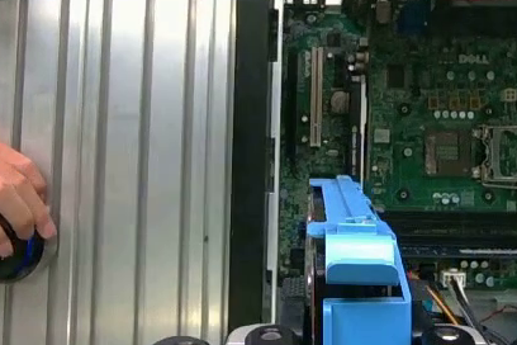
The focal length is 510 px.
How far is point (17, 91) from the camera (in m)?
0.470
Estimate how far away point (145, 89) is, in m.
0.469
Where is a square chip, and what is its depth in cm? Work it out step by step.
Location: (449, 147)
Endpoints: (425, 153), (473, 153)
Apparent size = 473 - 425 = 48 px
True size ≈ 4.2 cm
Distance = focal length * true size / apparent size = 510 * 4.2 / 48 = 44.6 cm
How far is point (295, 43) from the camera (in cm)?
44.8
